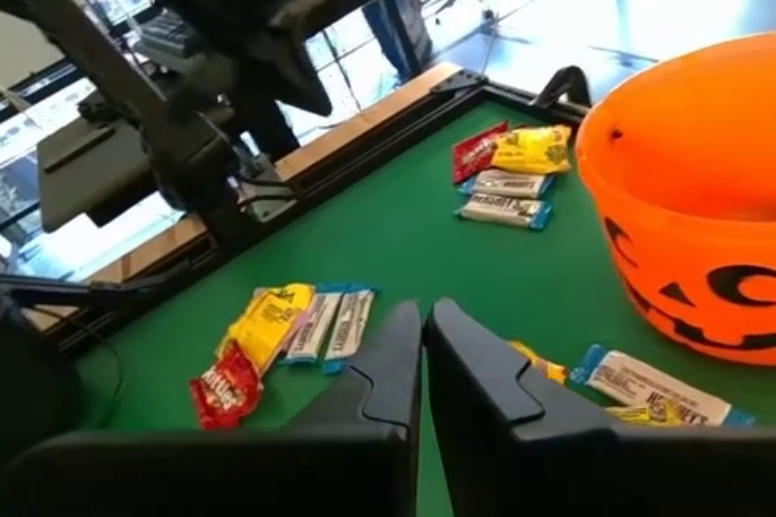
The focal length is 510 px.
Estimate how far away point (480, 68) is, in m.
2.839
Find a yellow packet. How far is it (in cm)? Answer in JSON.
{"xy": [532, 148], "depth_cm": 50.3}
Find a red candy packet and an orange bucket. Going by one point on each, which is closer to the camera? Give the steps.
Red candy packet: at (227, 390), depth ≈ 43.4 cm
Orange bucket: at (724, 152), depth ≈ 34.8 cm
Compare the depths: 34.8 < 43.4
Closer to the camera: orange bucket
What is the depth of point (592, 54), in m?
2.474
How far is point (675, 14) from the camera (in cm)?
243.6
